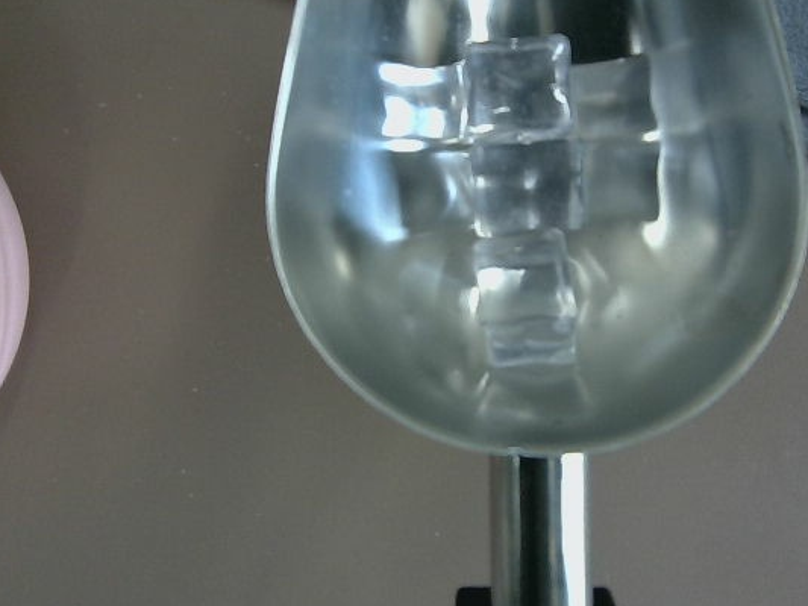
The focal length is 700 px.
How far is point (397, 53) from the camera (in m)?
0.143
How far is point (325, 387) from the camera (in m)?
0.312
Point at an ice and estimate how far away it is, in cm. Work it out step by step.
Position in the image: (526, 300)
Endpoints: (521, 235), (531, 364)
Size in the image = sqrt((531 - 521)**2 + (364 - 235)**2) = 129 px
True size ~ 2.5 cm
Depth = focal length * true size / size in the image = 700 * 2.5 / 129 = 13.6 cm
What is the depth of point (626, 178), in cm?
15.8
